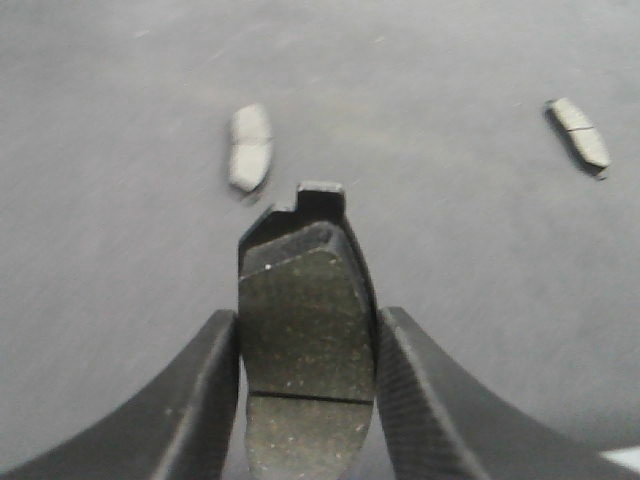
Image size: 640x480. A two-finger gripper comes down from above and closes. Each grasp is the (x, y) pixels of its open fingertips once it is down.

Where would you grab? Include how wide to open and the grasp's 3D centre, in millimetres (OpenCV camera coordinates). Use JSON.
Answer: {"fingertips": [[221, 150], [278, 154]], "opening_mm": 55, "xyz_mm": [-55, -65, 475]}

